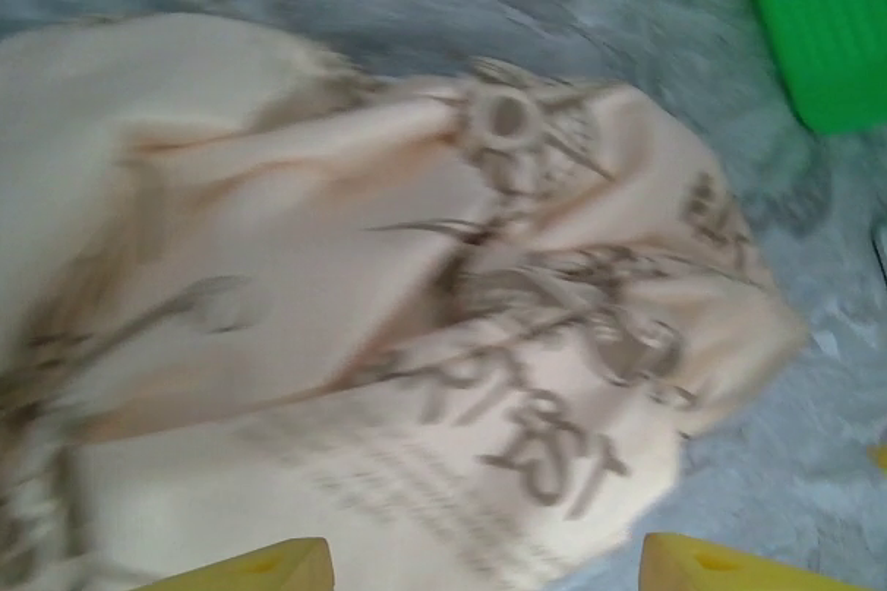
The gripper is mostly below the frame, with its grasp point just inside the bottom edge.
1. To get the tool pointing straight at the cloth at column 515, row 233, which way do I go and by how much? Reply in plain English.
Correction is 11mm to the right and 26mm up.
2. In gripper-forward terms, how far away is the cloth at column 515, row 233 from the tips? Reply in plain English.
Roughly 118mm.
